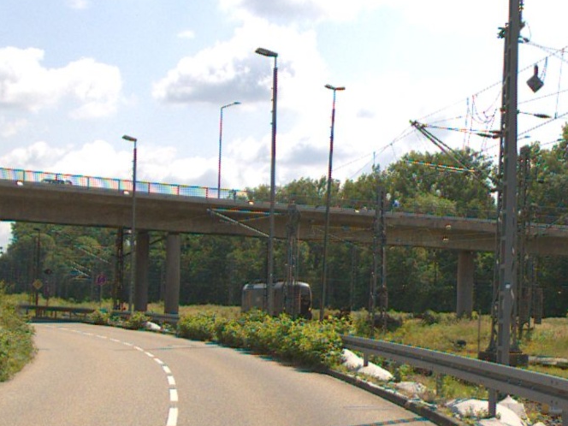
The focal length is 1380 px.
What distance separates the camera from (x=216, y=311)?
57337 millimetres

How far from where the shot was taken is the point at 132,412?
63.8ft

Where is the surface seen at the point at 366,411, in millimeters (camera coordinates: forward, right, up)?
(19551, 1174, -2693)

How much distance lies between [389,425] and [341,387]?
7.78 meters

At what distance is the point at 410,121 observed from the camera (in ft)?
147

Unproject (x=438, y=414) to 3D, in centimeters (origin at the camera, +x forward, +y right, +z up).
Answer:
(1844, 208, -259)

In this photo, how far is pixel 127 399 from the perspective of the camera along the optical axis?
21.8 meters

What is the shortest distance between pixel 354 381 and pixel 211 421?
9632mm

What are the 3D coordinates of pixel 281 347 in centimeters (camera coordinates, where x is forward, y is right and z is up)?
(3728, -4, -347)

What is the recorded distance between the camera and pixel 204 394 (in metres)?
23.0

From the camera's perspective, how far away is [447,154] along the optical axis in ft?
148

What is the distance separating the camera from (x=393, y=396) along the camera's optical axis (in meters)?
22.5

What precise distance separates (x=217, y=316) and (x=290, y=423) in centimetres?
3372

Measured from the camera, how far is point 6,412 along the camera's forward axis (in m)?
19.3

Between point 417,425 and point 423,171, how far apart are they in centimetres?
2620

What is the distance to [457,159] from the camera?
4512 centimetres
